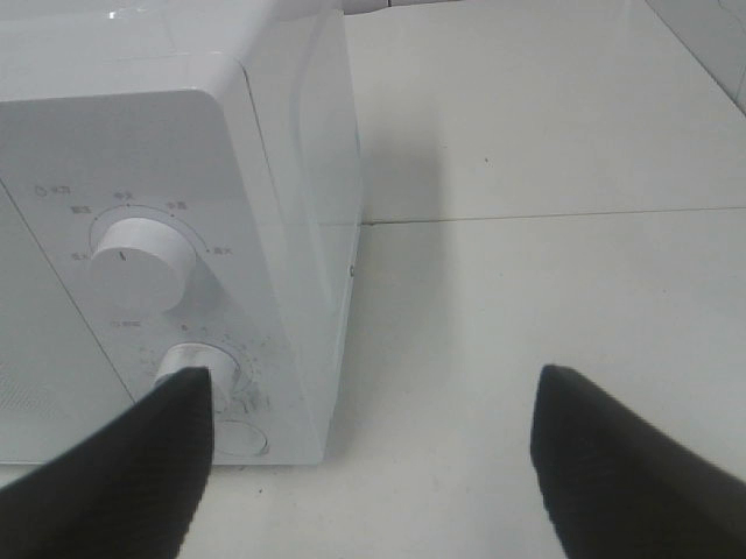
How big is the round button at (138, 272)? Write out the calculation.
Actual size ≈ 3.9 cm
Edge pixels: (125, 307), (159, 222)
Size in pixels = √((159 − 125)² + (307 − 222)²) = 92 px
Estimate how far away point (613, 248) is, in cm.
48.9
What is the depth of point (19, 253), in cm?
24.4
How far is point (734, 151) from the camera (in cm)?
57.6
